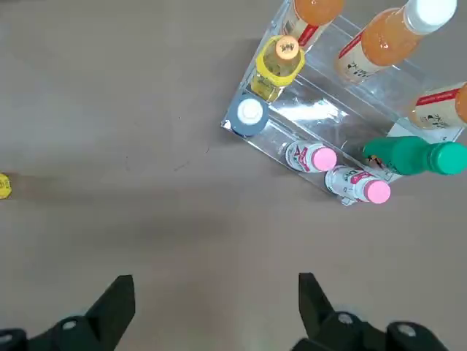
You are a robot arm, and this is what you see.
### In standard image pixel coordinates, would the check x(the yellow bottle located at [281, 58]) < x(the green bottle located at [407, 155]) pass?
Yes

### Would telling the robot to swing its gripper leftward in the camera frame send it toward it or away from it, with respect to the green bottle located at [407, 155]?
Away from it

